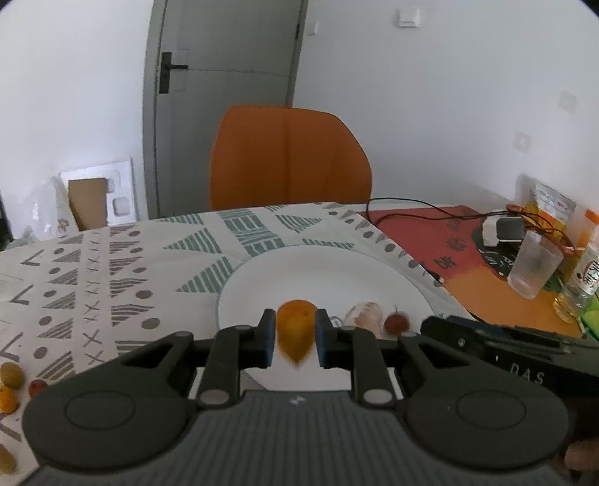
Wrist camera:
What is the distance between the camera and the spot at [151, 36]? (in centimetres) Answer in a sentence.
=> The spot at [151, 36] has a depth from the camera of 96.8 cm.
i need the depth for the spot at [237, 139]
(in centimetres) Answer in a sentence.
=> In this image, the depth of the spot at [237, 139] is roughly 62.2 cm.
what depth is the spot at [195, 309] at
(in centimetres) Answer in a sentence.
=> Along the camera's viewing axis, the spot at [195, 309] is 26.3 cm out.
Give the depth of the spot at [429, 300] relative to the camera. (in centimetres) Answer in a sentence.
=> Relative to the camera, the spot at [429, 300] sits at a depth of 32.1 cm.
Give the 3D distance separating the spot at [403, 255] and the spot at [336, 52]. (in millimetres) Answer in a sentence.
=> The vector from the spot at [403, 255] to the spot at [336, 52] has a length of 1256 mm.
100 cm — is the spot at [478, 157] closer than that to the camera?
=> Yes
